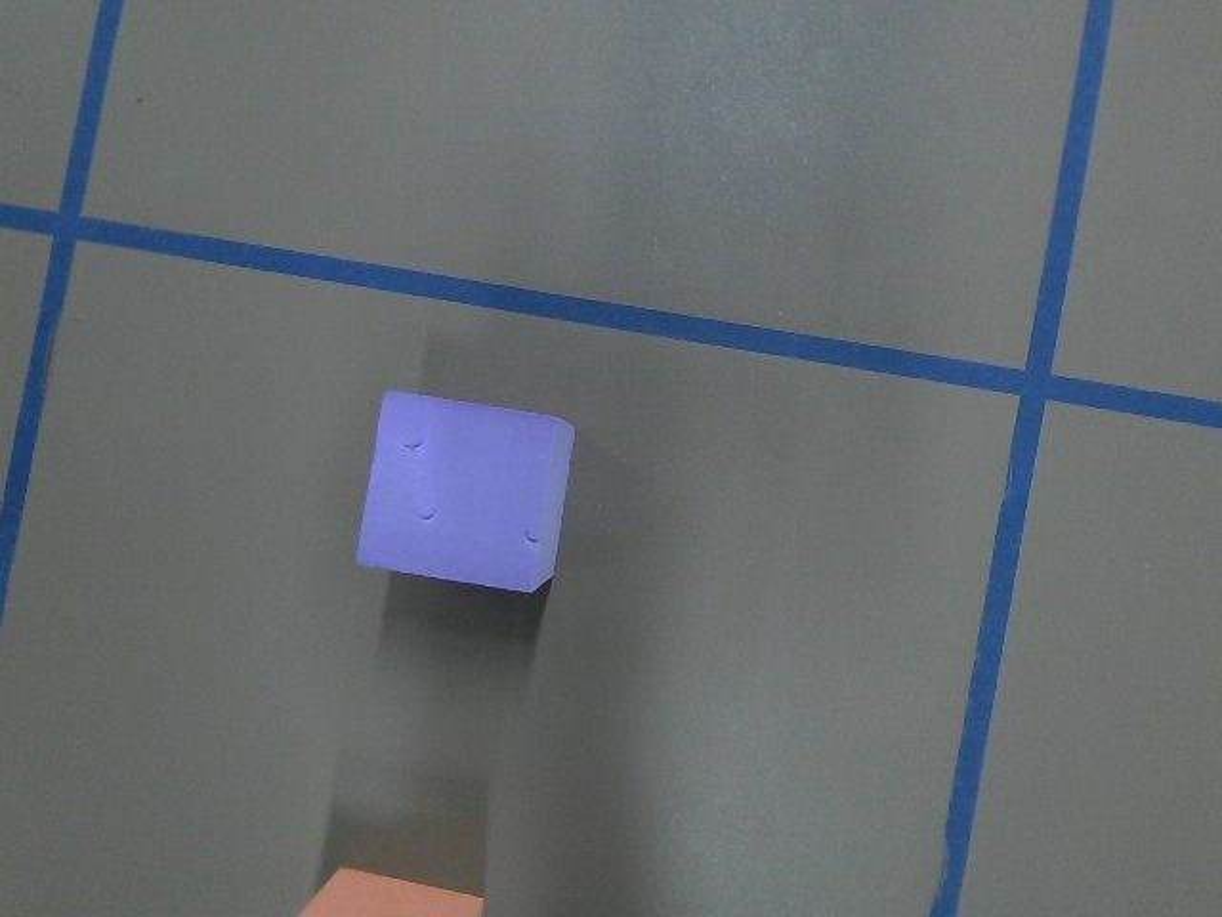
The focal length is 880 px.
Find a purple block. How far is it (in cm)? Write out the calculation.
Position in the image: (468, 478)
Opposite edges: (452, 580), (481, 405)
Size in the image = sqrt((481 - 452)**2 + (580 - 405)**2) = 177 px
Physical size ~ 6.0 cm
Distance from the camera = focal length * physical size / size in the image = 880 * 6.0 / 177 = 29.8 cm
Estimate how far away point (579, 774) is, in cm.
35.1
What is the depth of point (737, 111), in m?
0.355
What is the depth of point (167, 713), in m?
0.362
